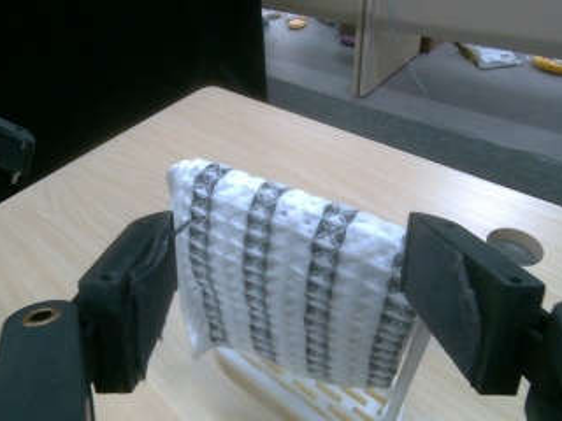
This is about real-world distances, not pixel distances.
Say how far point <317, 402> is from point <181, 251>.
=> 15.9 centimetres
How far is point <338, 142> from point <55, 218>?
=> 38.8 centimetres
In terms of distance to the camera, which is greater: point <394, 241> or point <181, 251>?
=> point <181, 251>
